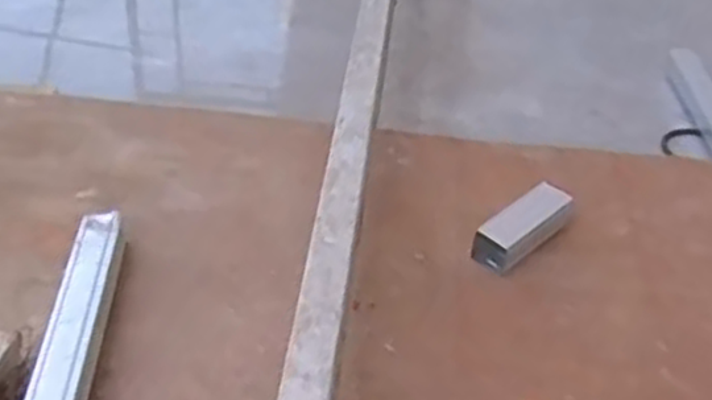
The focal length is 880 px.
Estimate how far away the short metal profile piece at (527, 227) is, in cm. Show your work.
Opposite edges: (477, 262), (565, 192)
Actual size ≈ 11.0 cm
Apparent size = √((565 - 477)² + (262 - 192)²) = 112 px
Distance = focal length · actual size / apparent size = 880 · 11.0 / 112 = 86.4 cm
